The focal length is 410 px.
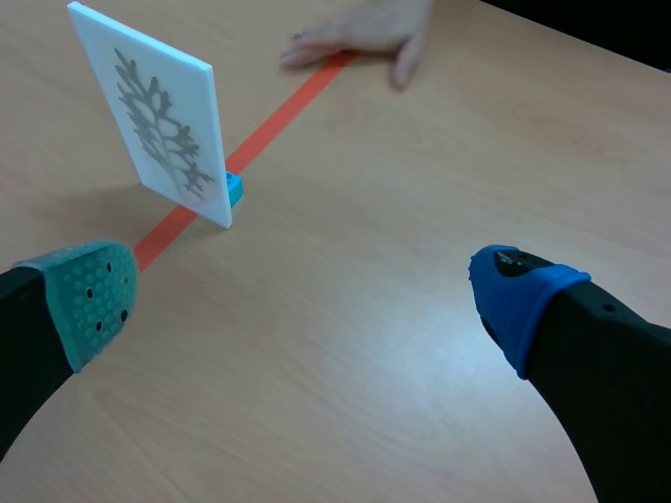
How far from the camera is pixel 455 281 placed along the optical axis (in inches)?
13.20

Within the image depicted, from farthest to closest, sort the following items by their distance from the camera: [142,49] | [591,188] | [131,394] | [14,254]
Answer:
[591,188]
[14,254]
[131,394]
[142,49]

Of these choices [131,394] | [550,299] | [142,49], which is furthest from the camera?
[131,394]

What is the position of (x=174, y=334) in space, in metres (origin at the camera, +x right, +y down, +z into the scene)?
(-0.119, 0.061, 0.289)

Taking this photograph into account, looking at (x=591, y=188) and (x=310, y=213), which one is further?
(x=591, y=188)

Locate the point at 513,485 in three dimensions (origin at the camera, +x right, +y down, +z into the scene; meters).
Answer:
(0.112, 0.155, 0.266)

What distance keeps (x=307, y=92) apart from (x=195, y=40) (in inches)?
5.71

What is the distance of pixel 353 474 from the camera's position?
0.850 ft

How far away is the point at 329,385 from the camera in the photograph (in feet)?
0.934

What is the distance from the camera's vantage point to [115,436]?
25.4cm

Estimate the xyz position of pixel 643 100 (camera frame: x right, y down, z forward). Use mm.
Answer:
(356, -177, 478)

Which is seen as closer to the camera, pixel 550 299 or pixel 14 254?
pixel 550 299

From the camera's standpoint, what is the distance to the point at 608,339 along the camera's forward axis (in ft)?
0.229

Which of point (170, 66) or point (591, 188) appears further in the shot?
point (591, 188)

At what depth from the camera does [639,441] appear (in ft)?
0.209

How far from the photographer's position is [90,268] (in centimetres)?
9.4

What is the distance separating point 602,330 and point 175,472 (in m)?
0.261

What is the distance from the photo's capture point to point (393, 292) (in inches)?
12.75

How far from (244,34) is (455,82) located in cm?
24.4

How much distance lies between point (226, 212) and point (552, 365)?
274mm

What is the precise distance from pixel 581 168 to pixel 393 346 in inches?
10.99

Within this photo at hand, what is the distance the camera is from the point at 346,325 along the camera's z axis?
30.7 cm

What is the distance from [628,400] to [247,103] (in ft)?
1.336
